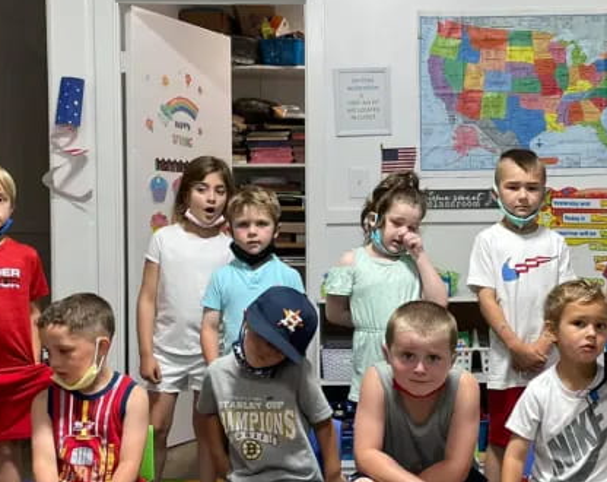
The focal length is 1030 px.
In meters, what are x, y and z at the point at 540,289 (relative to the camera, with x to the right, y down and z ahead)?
(0.71, 0.15, 3.03)

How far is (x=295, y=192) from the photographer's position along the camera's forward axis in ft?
17.7

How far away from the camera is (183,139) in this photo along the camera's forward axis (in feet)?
15.3

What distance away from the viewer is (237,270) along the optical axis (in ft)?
10.2

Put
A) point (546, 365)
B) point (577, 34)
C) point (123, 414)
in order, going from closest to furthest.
point (123, 414) < point (546, 365) < point (577, 34)

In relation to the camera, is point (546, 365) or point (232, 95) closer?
point (546, 365)

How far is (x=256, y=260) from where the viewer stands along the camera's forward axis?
3.12 m

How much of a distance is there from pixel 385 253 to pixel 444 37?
1658 mm

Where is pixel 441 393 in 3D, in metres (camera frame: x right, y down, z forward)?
(0.32, 0.36, 2.36)

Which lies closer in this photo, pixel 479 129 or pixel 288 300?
pixel 288 300

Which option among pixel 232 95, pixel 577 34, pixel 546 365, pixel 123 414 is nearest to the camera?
pixel 123 414

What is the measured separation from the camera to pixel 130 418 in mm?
2363

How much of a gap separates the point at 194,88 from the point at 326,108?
25.9 inches

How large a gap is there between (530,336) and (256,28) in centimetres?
304

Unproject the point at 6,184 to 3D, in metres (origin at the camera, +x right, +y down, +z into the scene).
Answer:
(-0.86, -0.16, 3.06)

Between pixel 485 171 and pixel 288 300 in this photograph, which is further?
pixel 485 171

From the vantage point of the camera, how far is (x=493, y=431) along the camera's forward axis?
3.05m

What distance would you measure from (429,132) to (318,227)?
63 centimetres

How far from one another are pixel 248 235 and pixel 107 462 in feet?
3.05

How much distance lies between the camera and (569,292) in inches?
89.7

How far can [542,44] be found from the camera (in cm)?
439

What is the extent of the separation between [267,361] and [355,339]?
0.76m

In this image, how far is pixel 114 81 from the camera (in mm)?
4537
